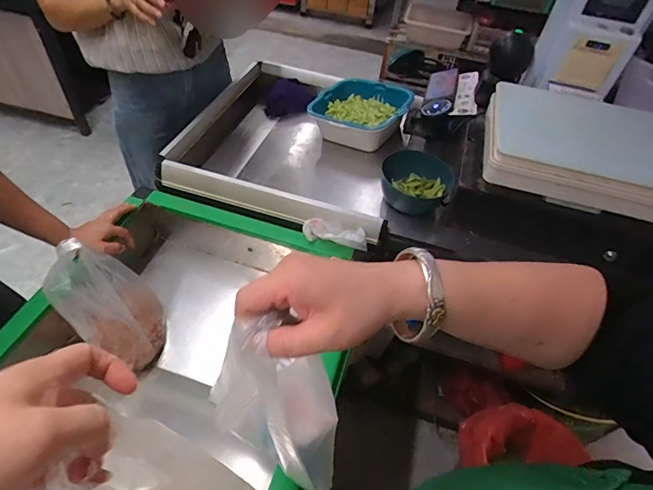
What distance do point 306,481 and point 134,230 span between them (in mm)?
785

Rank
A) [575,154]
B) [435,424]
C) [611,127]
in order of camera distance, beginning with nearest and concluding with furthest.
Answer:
[611,127] < [575,154] < [435,424]

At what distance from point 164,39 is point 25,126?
190.5cm

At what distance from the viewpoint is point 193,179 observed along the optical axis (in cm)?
88.3

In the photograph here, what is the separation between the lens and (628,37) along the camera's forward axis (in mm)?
780

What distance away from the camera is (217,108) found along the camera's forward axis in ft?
3.727

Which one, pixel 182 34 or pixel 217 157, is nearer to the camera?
pixel 182 34

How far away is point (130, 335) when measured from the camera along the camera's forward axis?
0.736 meters

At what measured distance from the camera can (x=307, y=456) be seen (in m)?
0.413

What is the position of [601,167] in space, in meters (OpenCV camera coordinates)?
(0.702, -0.198, 1.044)

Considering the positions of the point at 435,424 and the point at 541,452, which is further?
the point at 435,424

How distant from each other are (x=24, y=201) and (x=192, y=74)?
63.1cm

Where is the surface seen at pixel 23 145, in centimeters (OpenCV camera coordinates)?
(-158.6, -52.3, 214.3)

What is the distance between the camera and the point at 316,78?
1.267 m

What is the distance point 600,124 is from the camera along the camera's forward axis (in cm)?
90.1

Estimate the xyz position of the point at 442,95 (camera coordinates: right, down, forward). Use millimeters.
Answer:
(303, -392, 1073)

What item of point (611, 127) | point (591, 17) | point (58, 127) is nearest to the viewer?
point (591, 17)

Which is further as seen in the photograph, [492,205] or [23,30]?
[23,30]

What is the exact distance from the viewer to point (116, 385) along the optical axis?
258 millimetres

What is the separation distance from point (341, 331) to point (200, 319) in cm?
70.4

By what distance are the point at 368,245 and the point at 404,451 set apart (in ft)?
3.165

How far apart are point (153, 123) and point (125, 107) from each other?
0.083 metres

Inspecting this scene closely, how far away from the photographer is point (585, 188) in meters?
0.683
